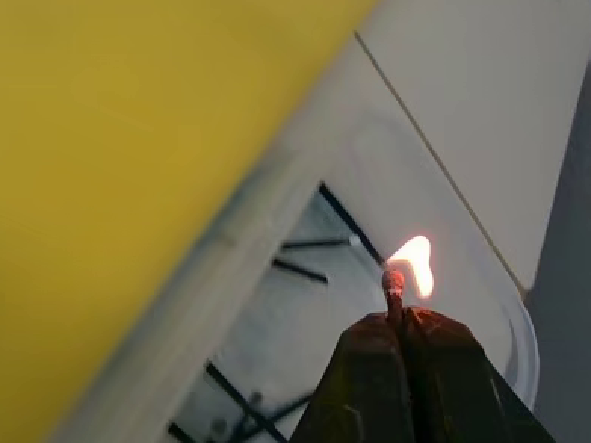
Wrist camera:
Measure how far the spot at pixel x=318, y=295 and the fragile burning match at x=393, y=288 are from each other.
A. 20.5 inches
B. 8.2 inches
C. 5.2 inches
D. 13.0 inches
C. 5.2 inches
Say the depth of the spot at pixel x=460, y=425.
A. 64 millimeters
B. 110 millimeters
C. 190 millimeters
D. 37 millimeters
A. 64 millimeters
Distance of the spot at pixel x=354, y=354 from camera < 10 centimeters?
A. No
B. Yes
B. Yes
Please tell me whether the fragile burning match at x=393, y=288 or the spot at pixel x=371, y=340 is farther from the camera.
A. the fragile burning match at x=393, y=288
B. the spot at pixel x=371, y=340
A. the fragile burning match at x=393, y=288
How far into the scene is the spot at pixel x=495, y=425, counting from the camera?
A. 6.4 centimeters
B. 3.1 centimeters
A. 6.4 centimeters
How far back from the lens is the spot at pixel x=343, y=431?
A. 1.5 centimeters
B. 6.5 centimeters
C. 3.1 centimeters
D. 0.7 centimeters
B. 6.5 centimeters
